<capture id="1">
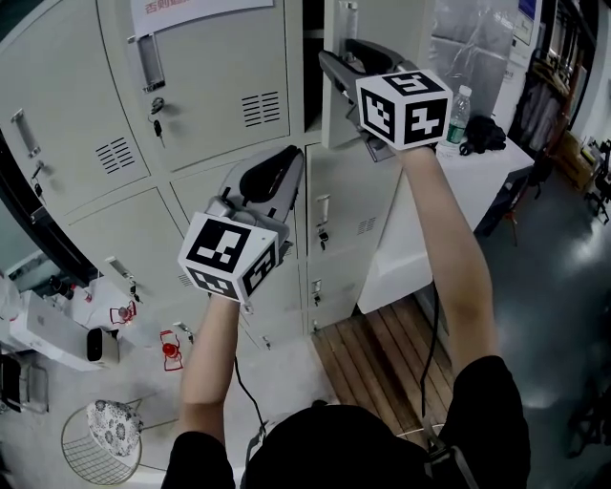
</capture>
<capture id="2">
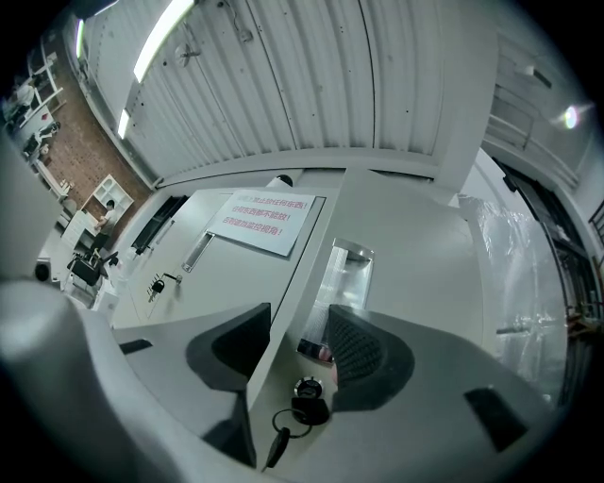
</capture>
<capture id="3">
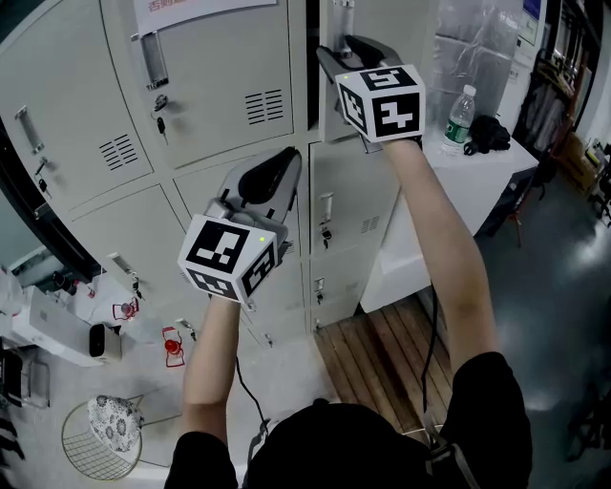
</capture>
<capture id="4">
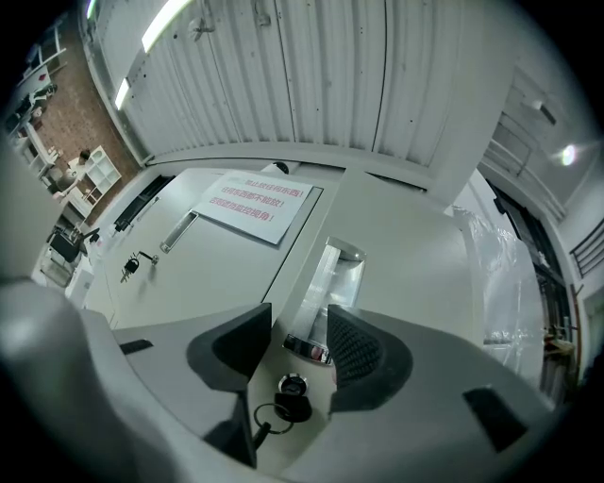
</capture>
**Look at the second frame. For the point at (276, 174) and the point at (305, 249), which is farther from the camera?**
the point at (276, 174)

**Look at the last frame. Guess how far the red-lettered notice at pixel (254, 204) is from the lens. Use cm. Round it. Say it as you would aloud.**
twenty-six centimetres

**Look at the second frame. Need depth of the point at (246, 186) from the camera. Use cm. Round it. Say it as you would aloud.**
one hundred sixty-one centimetres

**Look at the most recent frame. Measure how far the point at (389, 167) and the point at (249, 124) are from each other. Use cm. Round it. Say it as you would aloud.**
one hundred forty-three centimetres

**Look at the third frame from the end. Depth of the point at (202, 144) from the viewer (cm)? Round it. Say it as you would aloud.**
one hundred fifty-nine centimetres

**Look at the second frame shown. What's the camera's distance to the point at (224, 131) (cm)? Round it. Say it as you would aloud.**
one hundred thirty-three centimetres

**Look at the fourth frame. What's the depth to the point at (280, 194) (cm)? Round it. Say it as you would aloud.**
twenty-seven centimetres

